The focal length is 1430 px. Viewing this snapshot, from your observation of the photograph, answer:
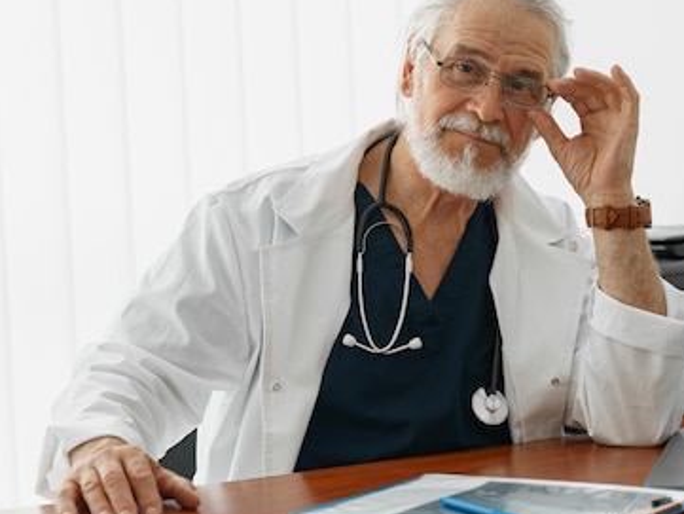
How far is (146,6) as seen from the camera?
3117mm

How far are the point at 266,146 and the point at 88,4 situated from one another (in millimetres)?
522

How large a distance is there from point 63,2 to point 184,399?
1.38 meters

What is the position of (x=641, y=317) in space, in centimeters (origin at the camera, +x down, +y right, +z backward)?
(8, 39, -187)

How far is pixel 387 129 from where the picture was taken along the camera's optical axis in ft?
7.00

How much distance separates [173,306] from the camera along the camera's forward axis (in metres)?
1.89

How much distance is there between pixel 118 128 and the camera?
121 inches

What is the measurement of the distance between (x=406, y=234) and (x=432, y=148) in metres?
0.13

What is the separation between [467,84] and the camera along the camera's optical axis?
78.6 inches

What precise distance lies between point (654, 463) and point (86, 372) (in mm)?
693

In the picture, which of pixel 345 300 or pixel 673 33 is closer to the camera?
pixel 345 300

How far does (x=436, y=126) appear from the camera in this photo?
199cm

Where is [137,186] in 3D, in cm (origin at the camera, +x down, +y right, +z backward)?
(-15, -44, -311)

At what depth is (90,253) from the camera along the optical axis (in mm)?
3051

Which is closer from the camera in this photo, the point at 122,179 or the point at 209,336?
the point at 209,336

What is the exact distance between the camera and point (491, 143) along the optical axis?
1.99 metres

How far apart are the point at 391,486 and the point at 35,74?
5.57 feet

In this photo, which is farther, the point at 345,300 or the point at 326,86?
the point at 326,86

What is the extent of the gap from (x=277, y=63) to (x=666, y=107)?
91cm

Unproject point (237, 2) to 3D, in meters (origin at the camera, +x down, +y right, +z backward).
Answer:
(-0.58, -0.24, -3.24)

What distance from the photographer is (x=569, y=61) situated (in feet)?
6.92
